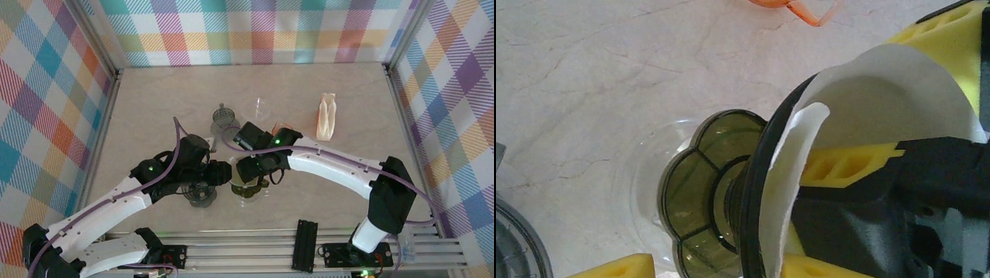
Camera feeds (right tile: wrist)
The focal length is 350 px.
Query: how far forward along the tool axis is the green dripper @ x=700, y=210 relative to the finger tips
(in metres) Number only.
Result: 0.063
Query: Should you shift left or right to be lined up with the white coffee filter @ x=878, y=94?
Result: right
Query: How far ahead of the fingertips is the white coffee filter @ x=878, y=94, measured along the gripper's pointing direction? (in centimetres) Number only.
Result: 4.7
